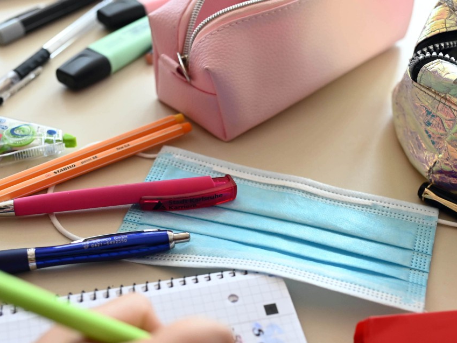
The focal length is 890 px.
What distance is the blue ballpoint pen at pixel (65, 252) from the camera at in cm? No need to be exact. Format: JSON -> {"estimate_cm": 46}
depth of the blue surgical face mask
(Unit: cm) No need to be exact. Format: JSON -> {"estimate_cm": 48}
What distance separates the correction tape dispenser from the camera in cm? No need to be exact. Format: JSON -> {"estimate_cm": 52}
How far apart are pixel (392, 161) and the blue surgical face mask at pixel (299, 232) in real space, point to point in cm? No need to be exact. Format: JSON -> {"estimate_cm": 8}
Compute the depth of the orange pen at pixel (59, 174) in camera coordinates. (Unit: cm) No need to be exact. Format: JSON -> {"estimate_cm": 50}
